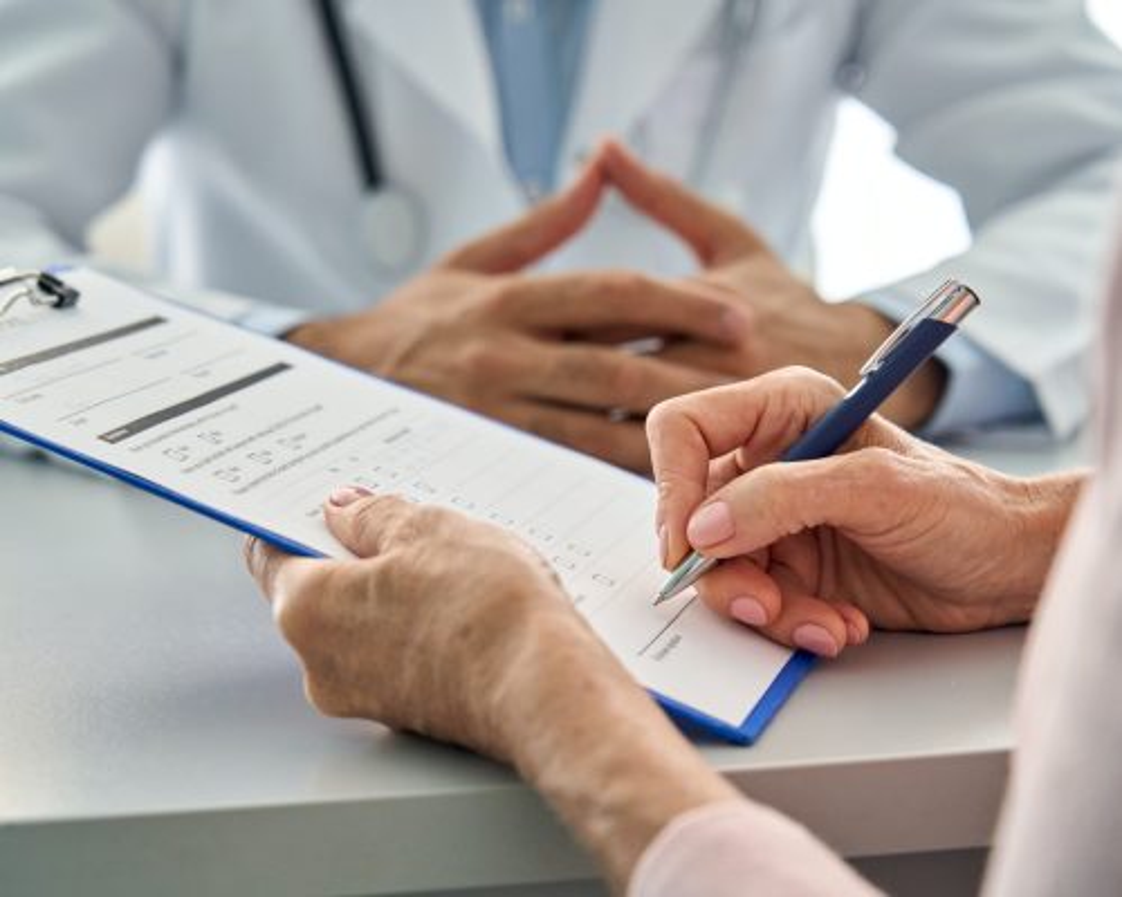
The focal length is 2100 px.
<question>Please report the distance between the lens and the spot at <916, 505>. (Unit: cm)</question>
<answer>62.9</answer>
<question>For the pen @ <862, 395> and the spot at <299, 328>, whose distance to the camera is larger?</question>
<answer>spot at <299, 328></answer>
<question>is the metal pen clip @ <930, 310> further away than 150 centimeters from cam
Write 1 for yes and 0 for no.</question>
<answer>0</answer>
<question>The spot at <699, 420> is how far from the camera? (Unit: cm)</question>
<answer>65.7</answer>
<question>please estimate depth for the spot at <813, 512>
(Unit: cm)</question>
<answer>62.3</answer>
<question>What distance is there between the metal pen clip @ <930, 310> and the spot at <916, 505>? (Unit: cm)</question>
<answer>6.2</answer>
